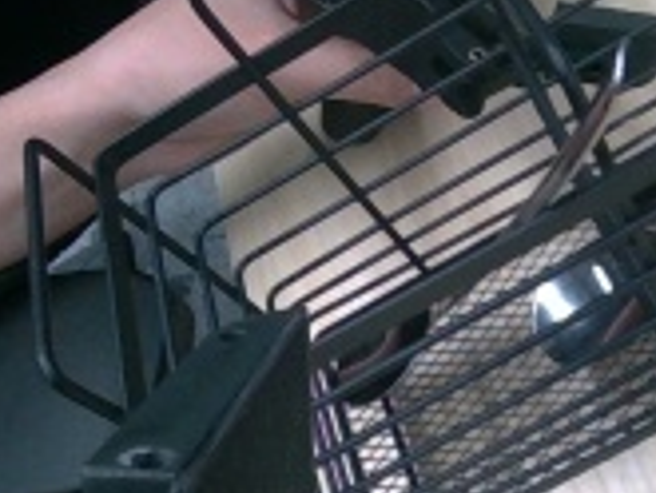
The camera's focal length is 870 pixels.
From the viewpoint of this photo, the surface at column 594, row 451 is 0.21 metres away.
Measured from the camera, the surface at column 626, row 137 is 0.30 metres away.
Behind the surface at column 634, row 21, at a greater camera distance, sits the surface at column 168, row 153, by 0.08 metres.
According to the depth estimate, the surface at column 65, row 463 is 0.30 metres from the camera.
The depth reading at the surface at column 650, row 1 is 0.33 metres.
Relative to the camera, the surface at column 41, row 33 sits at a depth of 1.32 metres.
